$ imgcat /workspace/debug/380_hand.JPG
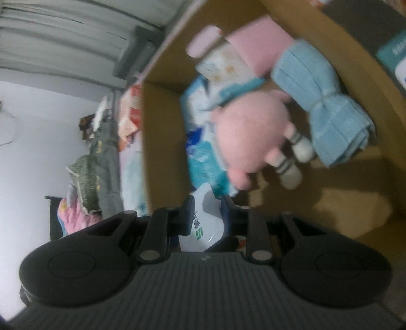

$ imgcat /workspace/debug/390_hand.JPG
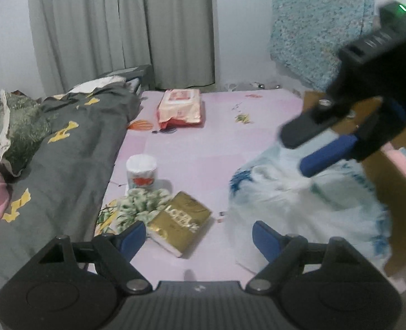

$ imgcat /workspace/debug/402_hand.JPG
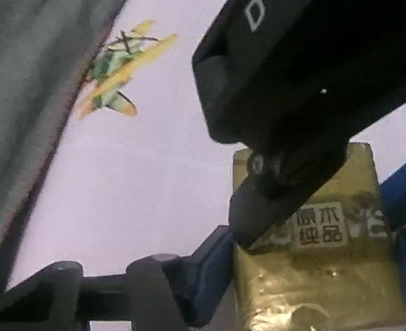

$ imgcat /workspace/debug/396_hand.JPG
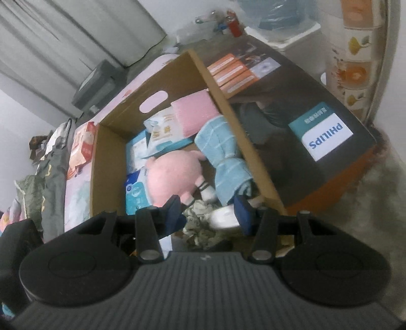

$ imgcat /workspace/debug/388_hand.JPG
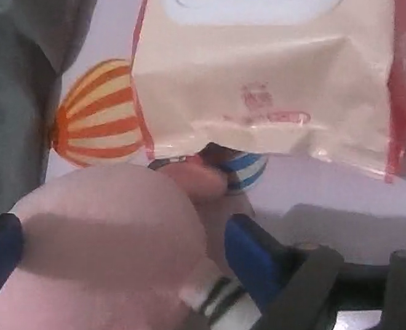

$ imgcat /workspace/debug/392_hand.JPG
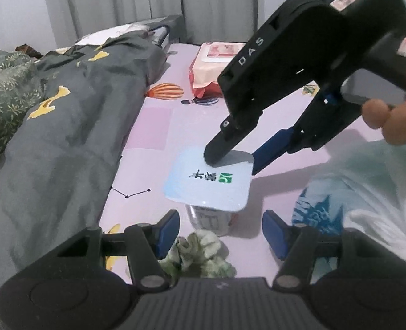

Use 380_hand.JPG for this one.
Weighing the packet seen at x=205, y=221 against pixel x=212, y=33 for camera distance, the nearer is the packet seen at x=205, y=221.
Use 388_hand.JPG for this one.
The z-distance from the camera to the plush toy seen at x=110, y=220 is 130 mm.
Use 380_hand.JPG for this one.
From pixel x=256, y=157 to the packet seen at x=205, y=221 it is 99 mm.
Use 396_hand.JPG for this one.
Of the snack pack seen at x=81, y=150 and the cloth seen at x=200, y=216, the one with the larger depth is the snack pack.
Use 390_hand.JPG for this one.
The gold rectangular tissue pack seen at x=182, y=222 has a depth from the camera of 246 mm.
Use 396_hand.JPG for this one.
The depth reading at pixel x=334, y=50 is 331 mm.
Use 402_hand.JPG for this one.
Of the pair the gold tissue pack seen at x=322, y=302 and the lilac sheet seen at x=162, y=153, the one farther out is the lilac sheet.
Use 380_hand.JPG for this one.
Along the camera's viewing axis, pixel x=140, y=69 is 1811 mm out.
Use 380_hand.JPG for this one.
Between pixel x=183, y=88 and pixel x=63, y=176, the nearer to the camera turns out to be pixel x=183, y=88.
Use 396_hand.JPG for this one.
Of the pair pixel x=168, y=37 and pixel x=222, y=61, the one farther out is pixel x=168, y=37.
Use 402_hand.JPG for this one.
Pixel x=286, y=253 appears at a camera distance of 130 mm.
